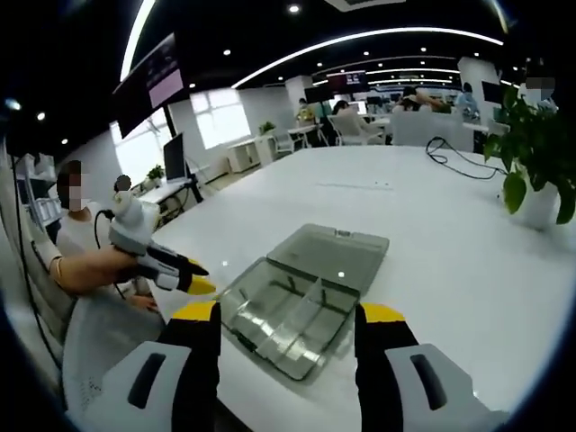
The picture puts the spot at [326, 264] at a depth of 10 inches.
In the depth comparison of the spot at [220, 152] and the spot at [319, 173], the closer one is the spot at [319, 173].
Along the camera's viewing axis, the spot at [180, 173] is 32 inches out.
The distance from the spot at [220, 152] to the spot at [180, 173] is 168 inches.
The spot at [379, 169] has a depth from the camera of 24 inches.
The camera is separated from the spot at [406, 242] by 11 inches.
